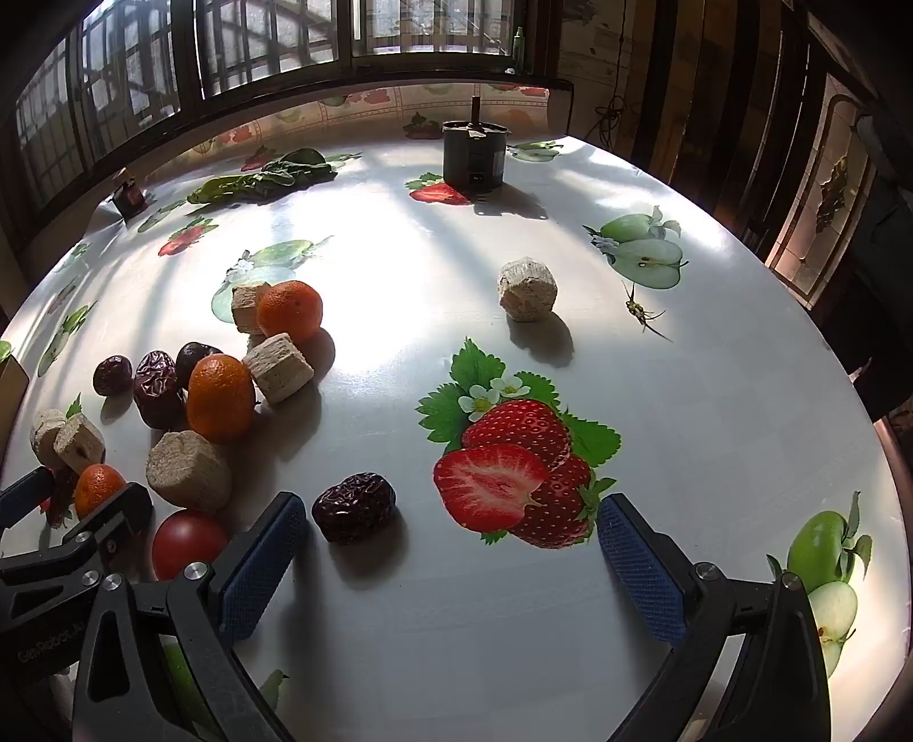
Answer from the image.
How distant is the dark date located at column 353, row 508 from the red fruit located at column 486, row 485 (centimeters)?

roughly 5 cm

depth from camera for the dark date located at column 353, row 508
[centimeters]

roughly 10 cm

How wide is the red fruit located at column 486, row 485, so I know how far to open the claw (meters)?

roughly 0.04 m

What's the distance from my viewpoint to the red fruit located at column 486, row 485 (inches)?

roughly 5 in

